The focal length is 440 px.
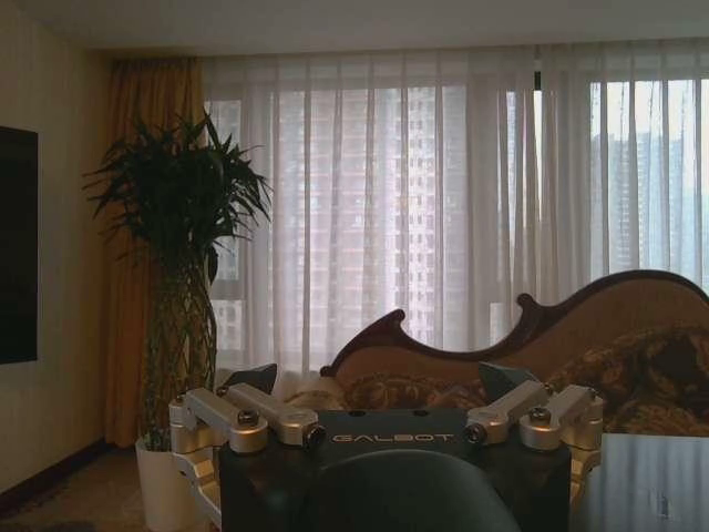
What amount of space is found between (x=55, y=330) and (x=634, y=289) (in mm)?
2722

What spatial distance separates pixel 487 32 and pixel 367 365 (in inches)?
69.23

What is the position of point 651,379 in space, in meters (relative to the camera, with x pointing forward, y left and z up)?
(1.561, -1.071, -0.391)

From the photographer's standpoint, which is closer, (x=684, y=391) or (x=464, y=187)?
(x=684, y=391)

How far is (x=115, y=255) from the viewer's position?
250.3 centimetres

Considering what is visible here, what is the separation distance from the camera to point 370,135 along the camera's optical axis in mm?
2546

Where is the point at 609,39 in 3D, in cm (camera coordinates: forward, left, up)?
(225.4, -132.6, 121.2)

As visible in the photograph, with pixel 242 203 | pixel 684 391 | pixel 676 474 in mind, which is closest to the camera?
pixel 676 474

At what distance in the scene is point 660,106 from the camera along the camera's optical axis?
244.5 cm

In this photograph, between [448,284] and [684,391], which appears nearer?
[684,391]

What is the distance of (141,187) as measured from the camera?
5.808 ft

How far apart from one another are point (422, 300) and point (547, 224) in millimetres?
836

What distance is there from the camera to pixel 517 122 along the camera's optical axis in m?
2.497

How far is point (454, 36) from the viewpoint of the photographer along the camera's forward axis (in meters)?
2.219

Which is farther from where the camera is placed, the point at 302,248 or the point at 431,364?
the point at 302,248

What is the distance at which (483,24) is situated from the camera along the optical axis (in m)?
2.106

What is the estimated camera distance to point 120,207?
7.851ft

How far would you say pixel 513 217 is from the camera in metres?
2.496

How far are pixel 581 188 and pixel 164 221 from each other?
2.200 m

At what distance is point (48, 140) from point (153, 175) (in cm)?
80.5

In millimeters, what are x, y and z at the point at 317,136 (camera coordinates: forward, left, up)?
(2577, 228, 796)

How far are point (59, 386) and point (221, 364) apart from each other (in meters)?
0.815

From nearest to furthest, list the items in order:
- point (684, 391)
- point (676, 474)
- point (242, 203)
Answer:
point (676, 474), point (684, 391), point (242, 203)
